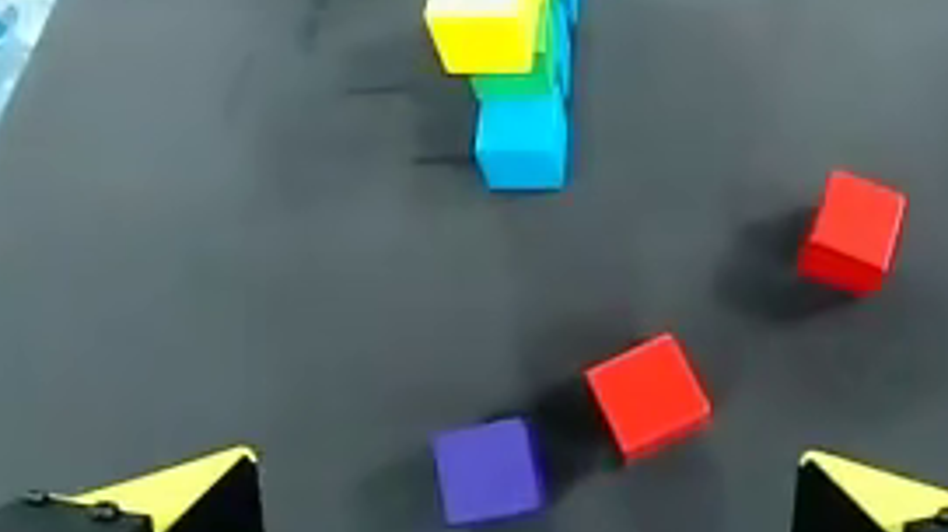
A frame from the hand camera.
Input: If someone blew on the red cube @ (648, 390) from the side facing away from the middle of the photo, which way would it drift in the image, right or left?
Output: left
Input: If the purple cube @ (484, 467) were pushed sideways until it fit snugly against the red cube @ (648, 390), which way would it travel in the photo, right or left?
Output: right
